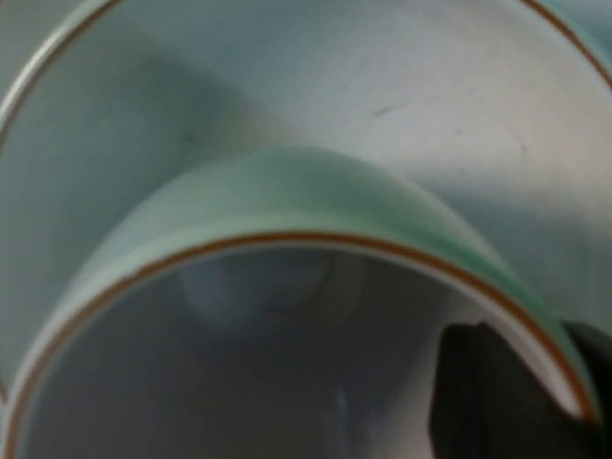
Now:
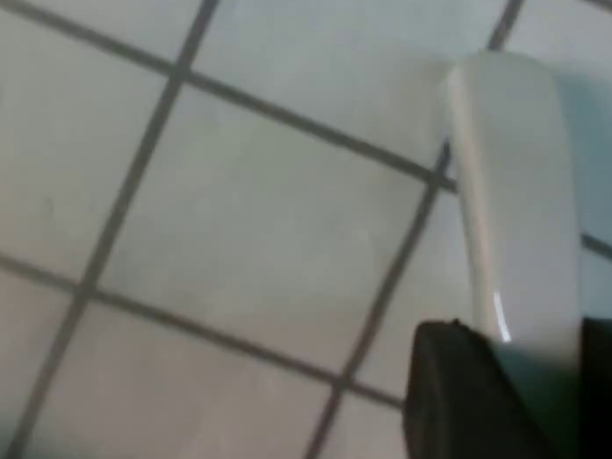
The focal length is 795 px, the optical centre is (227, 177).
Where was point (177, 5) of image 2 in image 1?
out of view
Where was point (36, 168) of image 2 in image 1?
out of view
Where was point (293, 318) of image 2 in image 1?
out of view
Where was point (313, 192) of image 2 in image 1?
out of view
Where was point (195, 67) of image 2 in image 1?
out of view
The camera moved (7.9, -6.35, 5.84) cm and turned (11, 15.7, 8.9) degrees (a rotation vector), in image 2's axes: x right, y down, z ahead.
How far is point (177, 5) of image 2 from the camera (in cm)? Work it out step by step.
In image 1: out of view, so can't triangulate
Depth ≈ 13.3 cm
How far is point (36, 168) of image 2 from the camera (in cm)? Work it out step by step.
In image 1: out of view, so can't triangulate
Depth ≈ 13.2 cm
